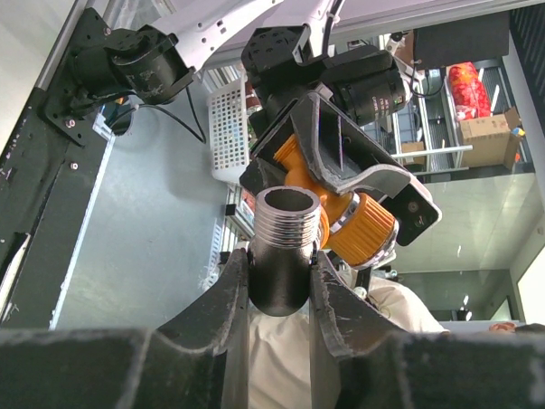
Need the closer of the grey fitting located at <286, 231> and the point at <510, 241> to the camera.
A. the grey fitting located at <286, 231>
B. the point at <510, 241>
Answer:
A
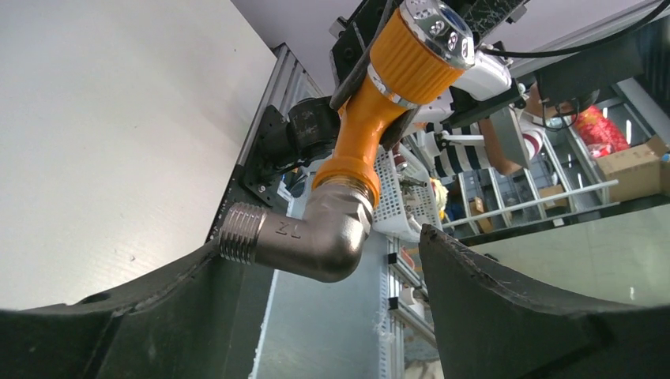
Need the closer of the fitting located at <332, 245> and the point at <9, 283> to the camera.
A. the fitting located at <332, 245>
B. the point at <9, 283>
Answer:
A
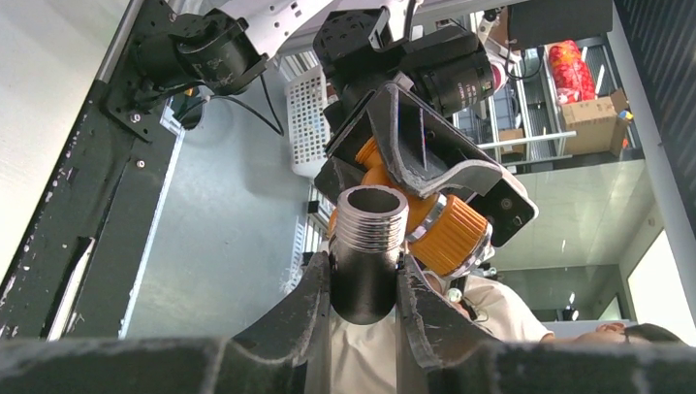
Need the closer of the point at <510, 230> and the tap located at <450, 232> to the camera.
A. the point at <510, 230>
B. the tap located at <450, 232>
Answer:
B
